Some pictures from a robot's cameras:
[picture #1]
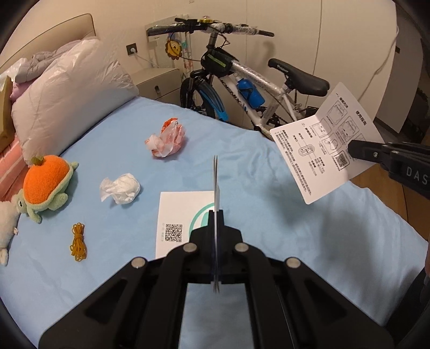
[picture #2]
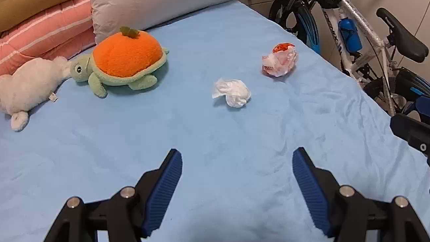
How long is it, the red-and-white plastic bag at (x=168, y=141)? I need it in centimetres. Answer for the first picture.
8.5
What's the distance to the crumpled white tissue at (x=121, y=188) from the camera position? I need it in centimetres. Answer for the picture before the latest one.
25.0
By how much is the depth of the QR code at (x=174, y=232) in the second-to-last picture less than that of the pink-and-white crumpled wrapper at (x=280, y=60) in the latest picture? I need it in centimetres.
26.4
